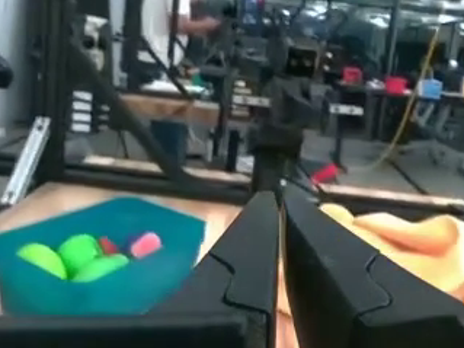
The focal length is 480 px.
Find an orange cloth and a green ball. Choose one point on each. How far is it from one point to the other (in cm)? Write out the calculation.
Orange cloth: pixel (461, 259), depth ~ 49.4 cm
Green ball: pixel (35, 252), depth ~ 43.1 cm
Gap in the image plane ~ 41.9 cm
Depth gap = 49.4 - 43.1 = 6.3 cm
Total distance = sqrt(gap in the image plane**2 + depth gap**2) = sqrt(41.9**2 + 6.3**2) = 42.4 cm
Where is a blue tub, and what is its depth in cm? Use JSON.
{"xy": [38, 294], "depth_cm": 38.6}
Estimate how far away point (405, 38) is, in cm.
480.2
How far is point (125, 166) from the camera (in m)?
0.891
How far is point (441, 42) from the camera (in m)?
4.768
